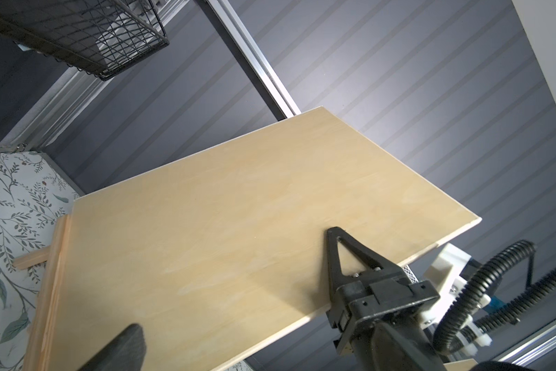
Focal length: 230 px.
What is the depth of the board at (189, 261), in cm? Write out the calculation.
Physical size ≈ 42.6 cm
Endpoints: (52, 341), (383, 150)
Size in the image = √((383 - 52)² + (341 - 150)²) = 382 px
Depth = focal length × physical size / size in the image = 230 × 42.6 / 382 = 25.6 cm
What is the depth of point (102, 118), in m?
0.510
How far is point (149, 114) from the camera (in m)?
0.510
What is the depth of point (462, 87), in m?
0.501
